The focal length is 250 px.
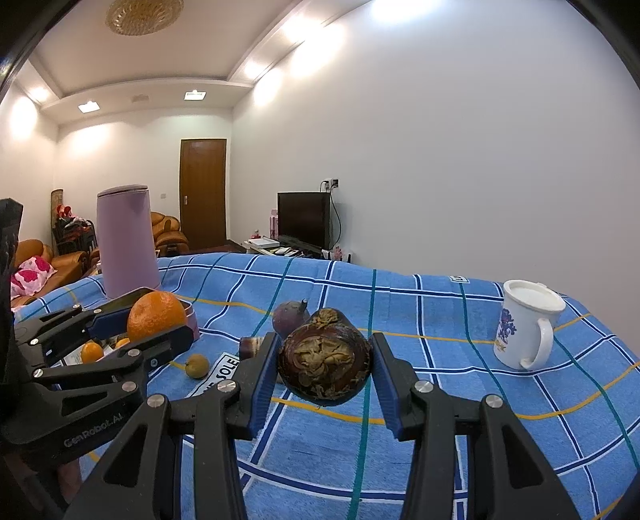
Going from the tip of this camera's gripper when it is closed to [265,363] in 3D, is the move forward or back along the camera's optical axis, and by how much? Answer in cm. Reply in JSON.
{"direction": "back", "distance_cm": 3.7}

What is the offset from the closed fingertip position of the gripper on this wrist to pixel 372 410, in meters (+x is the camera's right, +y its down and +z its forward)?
(0.045, 0.089, 0.071)

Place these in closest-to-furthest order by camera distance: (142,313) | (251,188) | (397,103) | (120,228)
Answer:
(142,313), (120,228), (397,103), (251,188)

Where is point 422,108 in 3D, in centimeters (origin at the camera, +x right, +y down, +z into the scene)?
(59.5, -99.5, 112.6)

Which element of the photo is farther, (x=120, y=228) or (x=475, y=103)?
(x=475, y=103)

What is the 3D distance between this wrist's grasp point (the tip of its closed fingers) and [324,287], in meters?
0.272

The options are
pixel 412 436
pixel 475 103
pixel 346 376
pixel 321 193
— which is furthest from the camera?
pixel 321 193

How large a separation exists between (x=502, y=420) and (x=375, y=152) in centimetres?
171.8

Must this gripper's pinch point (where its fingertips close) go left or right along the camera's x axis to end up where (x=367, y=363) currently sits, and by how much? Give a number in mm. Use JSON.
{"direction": "right", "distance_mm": 18}

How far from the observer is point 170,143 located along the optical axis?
3.239 metres

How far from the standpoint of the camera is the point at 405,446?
0.156 metres

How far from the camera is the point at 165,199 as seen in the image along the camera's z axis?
347.8 cm

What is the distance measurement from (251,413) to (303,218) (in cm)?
204.6

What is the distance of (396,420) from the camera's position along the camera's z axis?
65 mm

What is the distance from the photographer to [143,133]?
2.849 metres

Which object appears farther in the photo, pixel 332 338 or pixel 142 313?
pixel 142 313

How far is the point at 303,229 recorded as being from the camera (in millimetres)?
2071

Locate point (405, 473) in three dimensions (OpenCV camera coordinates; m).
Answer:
(0.061, 0.146, 0.129)

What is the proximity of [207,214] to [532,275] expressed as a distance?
14.977ft

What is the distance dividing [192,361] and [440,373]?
0.273 metres

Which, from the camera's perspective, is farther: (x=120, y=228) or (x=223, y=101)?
(x=223, y=101)

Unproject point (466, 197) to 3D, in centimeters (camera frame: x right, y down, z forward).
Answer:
(74.9, -40.6, 108.0)

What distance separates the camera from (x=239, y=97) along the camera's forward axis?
3231 millimetres

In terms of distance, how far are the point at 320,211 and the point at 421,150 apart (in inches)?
35.50

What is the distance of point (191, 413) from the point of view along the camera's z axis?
6.4 cm

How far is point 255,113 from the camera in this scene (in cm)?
288.6

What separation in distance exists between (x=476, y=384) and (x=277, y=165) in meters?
2.804
